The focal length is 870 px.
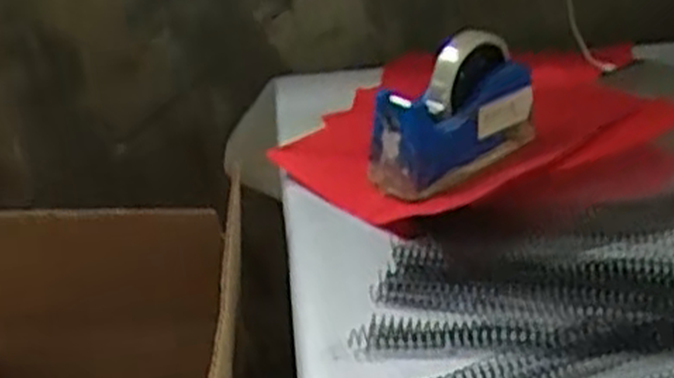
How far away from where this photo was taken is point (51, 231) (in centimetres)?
65.3

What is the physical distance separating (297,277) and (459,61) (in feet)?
0.829

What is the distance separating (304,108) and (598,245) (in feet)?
1.417

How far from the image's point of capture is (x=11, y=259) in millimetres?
682

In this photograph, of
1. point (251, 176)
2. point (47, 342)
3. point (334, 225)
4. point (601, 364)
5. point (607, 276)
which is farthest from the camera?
point (251, 176)

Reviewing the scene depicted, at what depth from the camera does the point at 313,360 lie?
583 millimetres

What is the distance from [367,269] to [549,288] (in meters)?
0.128

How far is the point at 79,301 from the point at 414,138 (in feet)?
1.024

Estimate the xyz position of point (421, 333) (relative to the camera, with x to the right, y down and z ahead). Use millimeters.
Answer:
(56, 97, 584)

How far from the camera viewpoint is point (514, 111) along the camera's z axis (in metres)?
0.788

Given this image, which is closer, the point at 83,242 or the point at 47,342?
the point at 83,242

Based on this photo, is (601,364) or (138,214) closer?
(601,364)

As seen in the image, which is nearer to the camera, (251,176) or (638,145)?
(638,145)

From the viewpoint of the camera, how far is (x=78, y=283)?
2.311 ft

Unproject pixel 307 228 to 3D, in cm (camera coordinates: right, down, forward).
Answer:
(-2.3, 3.1, 68.6)

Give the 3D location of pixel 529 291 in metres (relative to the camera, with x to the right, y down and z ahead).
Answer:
(0.134, 0.071, 0.611)

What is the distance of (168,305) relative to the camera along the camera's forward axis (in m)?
0.747

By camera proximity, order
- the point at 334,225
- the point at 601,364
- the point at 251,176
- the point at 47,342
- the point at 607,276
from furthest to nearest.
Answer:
the point at 251,176 → the point at 47,342 → the point at 334,225 → the point at 607,276 → the point at 601,364

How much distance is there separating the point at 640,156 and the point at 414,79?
247mm

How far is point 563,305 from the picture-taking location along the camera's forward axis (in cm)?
59.4

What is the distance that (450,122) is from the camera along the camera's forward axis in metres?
0.749

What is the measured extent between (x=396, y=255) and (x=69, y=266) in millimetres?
262

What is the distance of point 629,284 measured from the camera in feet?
2.009
